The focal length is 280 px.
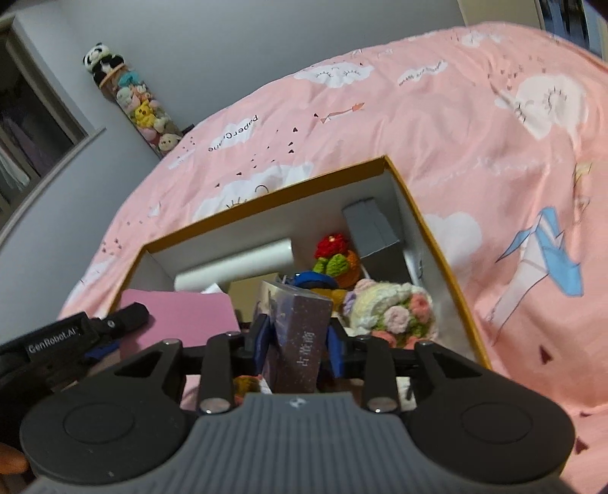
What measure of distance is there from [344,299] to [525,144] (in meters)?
0.27

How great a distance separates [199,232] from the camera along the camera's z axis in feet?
0.92

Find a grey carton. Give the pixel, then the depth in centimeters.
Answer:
(370, 227), 23.2 centimeters

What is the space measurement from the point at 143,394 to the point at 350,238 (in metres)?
0.24

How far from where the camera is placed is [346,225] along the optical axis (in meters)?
0.27

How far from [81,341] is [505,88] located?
2.032 feet

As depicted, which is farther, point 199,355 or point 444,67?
point 444,67

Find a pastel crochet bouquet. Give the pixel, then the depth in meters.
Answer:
[391,307], 0.165 meters

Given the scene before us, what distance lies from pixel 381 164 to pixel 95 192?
1.85 meters

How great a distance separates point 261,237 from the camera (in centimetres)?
28.5

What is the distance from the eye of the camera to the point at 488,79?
390mm

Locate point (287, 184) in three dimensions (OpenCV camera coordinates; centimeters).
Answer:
(-1.8, -11.2, 43.1)

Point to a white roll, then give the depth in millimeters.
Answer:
(236, 264), 296 millimeters

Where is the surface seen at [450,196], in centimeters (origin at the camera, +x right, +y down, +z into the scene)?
(13.9, -5.5, 23.1)

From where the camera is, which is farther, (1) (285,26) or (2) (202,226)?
(1) (285,26)

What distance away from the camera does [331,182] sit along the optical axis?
0.24m

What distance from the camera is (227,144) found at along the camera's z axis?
0.69 metres

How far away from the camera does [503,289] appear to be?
18.1cm

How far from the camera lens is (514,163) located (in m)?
0.21

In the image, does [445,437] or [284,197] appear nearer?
[445,437]

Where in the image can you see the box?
(431, 280)

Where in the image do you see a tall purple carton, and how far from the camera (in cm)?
(299, 334), 12.4 cm
